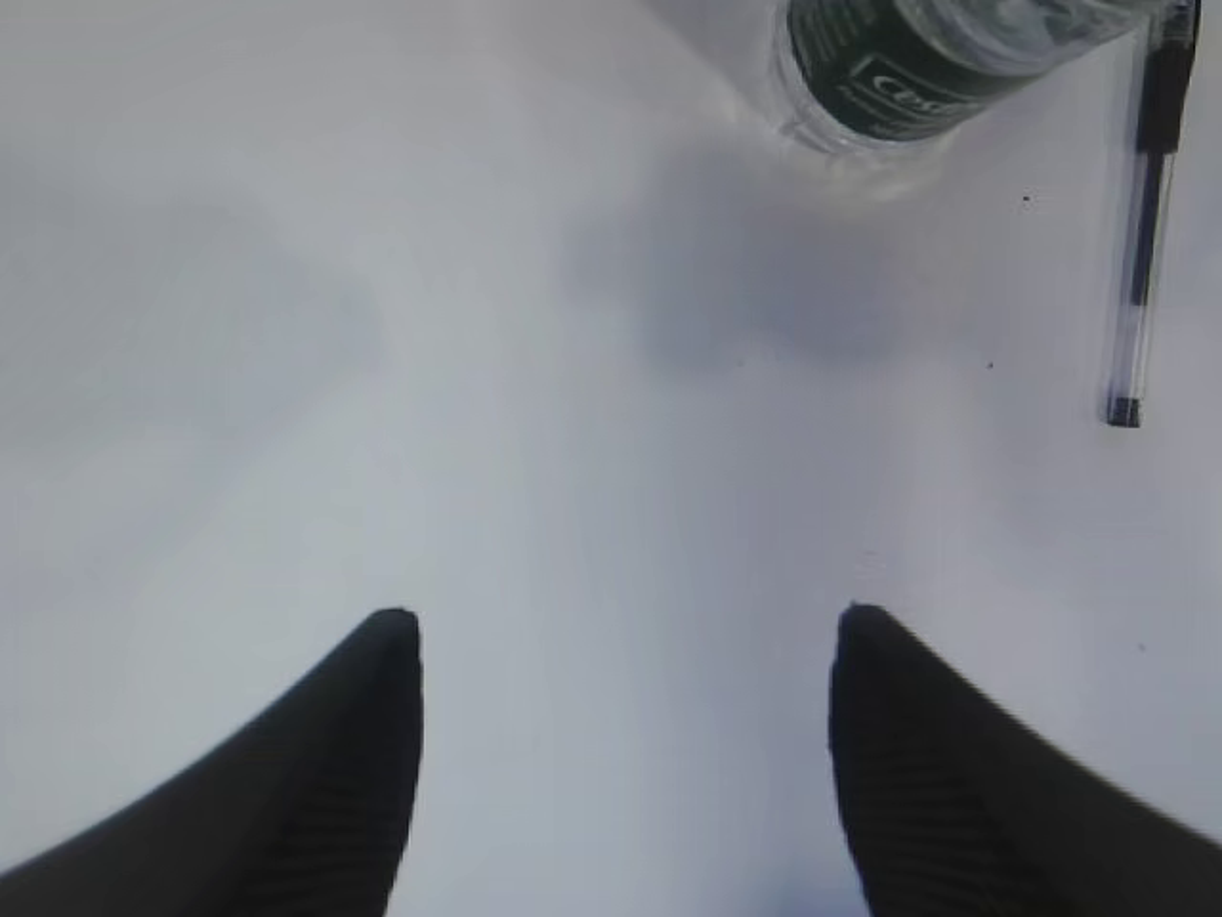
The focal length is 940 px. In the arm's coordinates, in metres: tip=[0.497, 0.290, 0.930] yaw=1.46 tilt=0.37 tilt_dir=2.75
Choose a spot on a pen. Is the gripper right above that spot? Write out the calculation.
Pen: pixel (1173, 37)
Where the gripper would land: (565, 526)
Gap right in the picture ≈ 0.180 m
Gap up in the picture ≈ 0.148 m
Picture right, in the arm's axes = (cos(yaw), sin(yaw)) = (cos(1.46), sin(1.46)) = (0.111, 0.994)
Picture up, in the arm's axes = (-sin(yaw), cos(yaw)) = (-0.994, 0.111)
Move = gap right × picture right + gap up × picture up = 0.180 × (0.111, 0.994) + 0.148 × (-0.994, 0.111) = (-0.127, 0.195) m
Target = tip + move = (0.497, 0.290) + (-0.127, 0.195) = (0.370, 0.485) m
Length of the move = √((-0.127)² + 0.195²) = 0.233 m
Lined up (within 0.02 m)? 0.233 ≥ 0.02, so no
